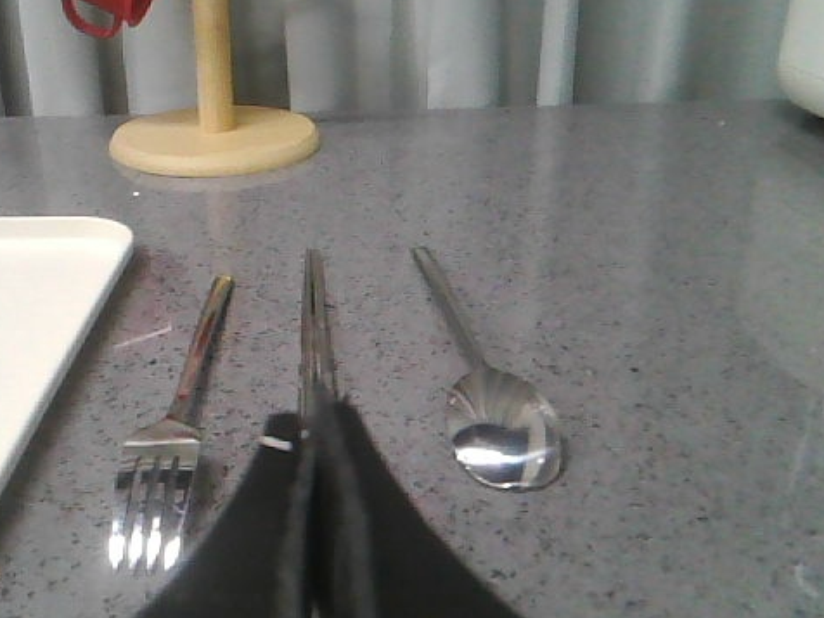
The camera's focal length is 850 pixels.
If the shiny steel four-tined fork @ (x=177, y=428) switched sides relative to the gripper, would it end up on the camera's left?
no
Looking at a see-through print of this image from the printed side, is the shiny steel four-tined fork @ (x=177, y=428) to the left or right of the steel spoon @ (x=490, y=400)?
left
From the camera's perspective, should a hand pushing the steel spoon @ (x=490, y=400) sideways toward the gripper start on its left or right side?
right
